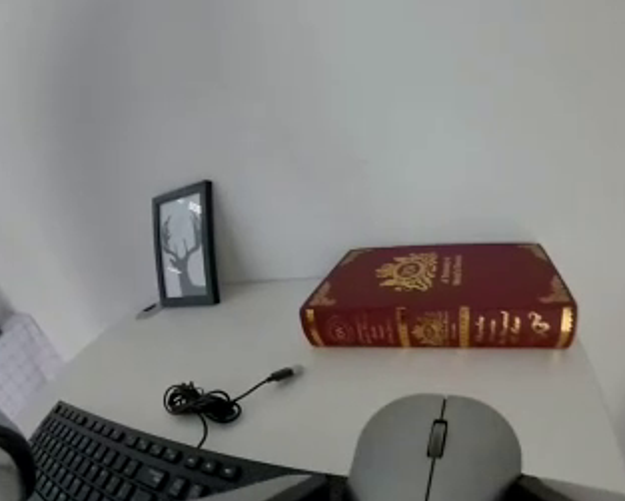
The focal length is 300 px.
Depth estimate for point x=602, y=378, please. Answer in meters. 0.311m
Depth to point x=186, y=450, please. Answer in meters. 0.216m
In terms of distance from the camera, does point x=296, y=102 exceed point x=438, y=298? Yes or no? yes
